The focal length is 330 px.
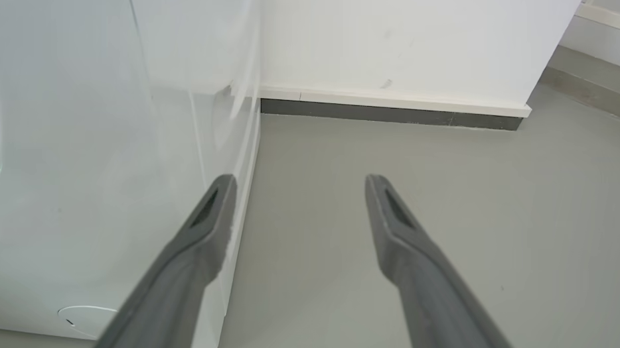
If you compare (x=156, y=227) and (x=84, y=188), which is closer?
(x=84, y=188)

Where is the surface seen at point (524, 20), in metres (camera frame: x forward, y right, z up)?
(0.703, 0.460, 0.332)

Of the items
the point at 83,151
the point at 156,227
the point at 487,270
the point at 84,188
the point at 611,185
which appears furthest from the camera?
the point at 611,185

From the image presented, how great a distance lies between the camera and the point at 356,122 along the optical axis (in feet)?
2.829

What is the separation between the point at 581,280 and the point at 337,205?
0.432 meters

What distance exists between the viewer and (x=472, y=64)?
76.8 cm

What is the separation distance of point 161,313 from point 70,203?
0.200 m

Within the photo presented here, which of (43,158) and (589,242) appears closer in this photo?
(43,158)

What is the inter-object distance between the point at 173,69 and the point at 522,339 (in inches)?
22.36

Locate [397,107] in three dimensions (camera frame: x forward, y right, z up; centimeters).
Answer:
(82.8, 21.8, 16.9)

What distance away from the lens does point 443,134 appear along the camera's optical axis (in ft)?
2.791

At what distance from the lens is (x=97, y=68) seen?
0.148 meters

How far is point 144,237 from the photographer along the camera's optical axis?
9.49 inches

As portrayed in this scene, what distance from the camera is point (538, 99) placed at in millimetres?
1039

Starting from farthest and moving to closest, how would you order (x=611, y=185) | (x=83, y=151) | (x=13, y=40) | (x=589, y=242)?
(x=611, y=185), (x=589, y=242), (x=83, y=151), (x=13, y=40)

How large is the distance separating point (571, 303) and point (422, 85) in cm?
52.3

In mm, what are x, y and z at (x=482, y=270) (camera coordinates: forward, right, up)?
(562, 288, -161)

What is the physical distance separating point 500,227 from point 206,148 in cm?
59.3

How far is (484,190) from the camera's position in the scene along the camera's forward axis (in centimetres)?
71.1

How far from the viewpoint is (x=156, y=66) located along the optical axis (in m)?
0.164

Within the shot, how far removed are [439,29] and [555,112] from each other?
1.769ft

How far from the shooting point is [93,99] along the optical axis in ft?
0.521

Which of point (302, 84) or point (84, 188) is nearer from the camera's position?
point (84, 188)
